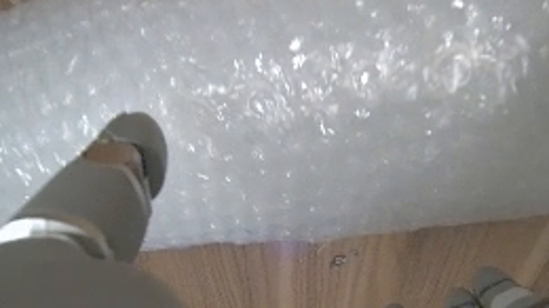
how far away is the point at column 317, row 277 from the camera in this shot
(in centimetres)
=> The distance between the lens and the point at column 317, row 277 is 36.3 centimetres.
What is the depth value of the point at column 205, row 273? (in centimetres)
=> The point at column 205, row 273 lies at roughly 39.6 centimetres from the camera.
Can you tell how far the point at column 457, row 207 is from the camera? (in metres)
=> The point at column 457, row 207 lies at roughly 0.155 metres from the camera.
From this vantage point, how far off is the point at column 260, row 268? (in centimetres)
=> Measured from the camera, the point at column 260, row 268 is 37.5 centimetres away.
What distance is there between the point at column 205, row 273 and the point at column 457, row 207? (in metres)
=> The point at column 205, row 273 and the point at column 457, row 207 sit about 0.280 metres from each other.
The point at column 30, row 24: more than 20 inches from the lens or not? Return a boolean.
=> False
